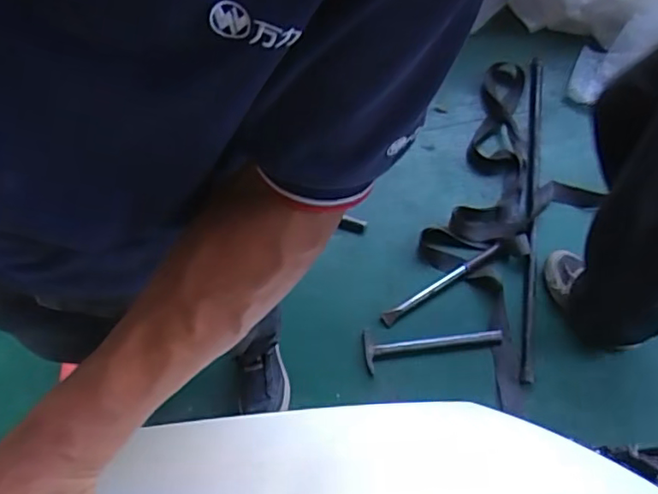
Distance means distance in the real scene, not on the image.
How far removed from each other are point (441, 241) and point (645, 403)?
57.5 centimetres

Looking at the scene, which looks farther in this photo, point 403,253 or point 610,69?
point 610,69

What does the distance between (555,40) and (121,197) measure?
5.633ft

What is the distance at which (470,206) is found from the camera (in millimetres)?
1522

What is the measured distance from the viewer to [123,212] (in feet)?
1.24

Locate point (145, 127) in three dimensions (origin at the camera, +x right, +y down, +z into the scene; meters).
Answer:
(-0.095, -0.062, 0.307)

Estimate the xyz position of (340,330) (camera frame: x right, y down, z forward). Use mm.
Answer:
(28, 193, 1383)

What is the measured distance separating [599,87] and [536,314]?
729 millimetres

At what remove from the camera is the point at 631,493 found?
0.52 m

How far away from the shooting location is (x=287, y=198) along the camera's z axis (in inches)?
14.38

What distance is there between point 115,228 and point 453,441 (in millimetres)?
415

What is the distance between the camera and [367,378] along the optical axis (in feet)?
4.34

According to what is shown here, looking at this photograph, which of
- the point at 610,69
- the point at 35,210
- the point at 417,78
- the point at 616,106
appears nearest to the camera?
the point at 417,78

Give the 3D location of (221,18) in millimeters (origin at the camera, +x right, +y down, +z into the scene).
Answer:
(-46, -98, 255)

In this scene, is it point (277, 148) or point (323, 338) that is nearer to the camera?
point (277, 148)

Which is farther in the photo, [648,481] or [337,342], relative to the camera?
[337,342]

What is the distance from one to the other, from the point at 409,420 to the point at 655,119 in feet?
1.87

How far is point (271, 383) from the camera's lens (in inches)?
50.16

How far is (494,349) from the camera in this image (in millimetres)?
1360

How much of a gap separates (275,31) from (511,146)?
4.811 feet

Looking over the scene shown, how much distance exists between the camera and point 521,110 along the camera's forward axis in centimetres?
168.3

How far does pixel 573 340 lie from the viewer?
1382 mm

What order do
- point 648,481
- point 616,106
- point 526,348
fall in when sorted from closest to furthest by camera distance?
1. point 648,481
2. point 616,106
3. point 526,348
